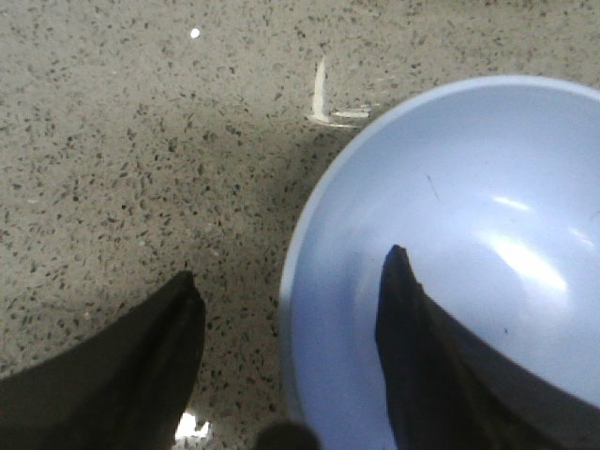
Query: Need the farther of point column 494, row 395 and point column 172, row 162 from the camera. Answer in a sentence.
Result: Between point column 172, row 162 and point column 494, row 395, the one that lies farther from the camera is point column 172, row 162.
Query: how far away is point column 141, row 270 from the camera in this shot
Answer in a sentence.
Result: The photo places point column 141, row 270 at a depth of 16.1 cm.
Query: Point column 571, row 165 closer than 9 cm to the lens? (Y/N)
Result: N
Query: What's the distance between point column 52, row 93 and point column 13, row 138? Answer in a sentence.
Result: Between point column 52, row 93 and point column 13, row 138, the distance is 2.1 cm.
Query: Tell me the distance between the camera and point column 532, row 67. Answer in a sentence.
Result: The distance from the camera to point column 532, row 67 is 19.0 cm.
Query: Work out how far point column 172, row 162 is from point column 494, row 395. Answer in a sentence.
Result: The distance from point column 172, row 162 to point column 494, row 395 is 13.4 cm.
